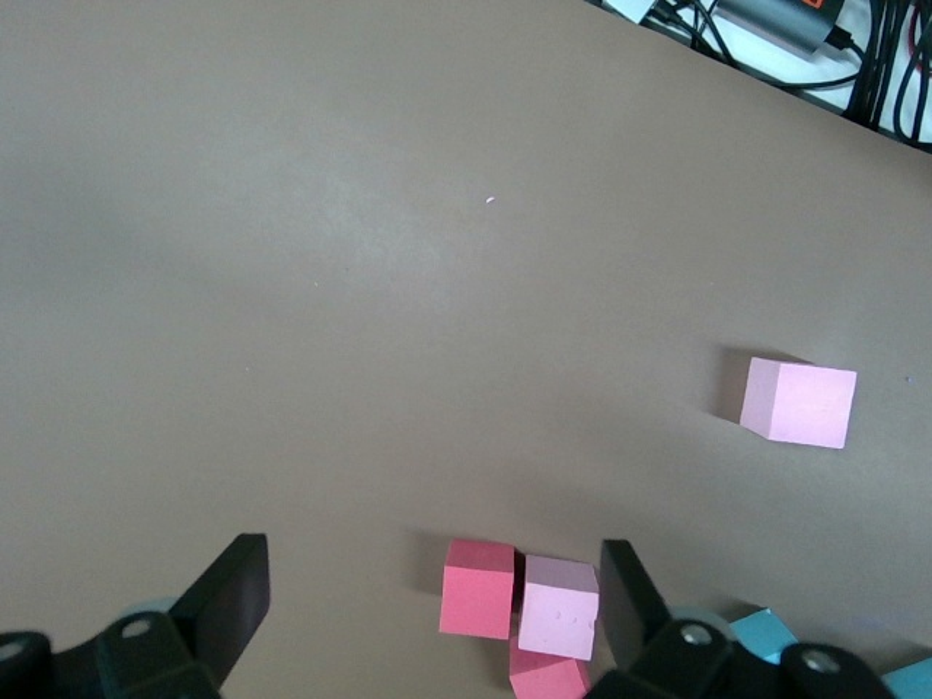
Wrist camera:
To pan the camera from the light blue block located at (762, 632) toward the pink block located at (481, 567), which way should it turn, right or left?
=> left
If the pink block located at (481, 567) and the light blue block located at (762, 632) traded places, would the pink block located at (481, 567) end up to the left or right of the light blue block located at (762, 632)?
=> right
